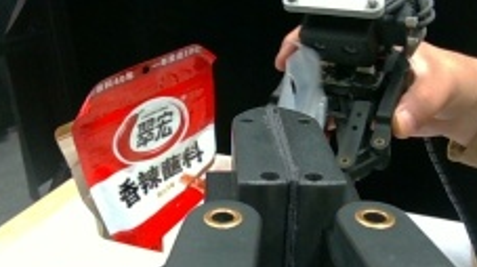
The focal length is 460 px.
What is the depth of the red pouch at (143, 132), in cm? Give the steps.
Physical size ~ 18.2 cm
Edges: (142, 63), (146, 246)
Apparent size = sqrt((146 - 142)**2 + (246 - 63)**2) = 183 px
Depth = focal length * physical size / apparent size = 460 * 18.2 / 183 = 45.7 cm
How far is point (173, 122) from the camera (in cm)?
46.1
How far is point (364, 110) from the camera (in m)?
0.263
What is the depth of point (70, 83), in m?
1.211
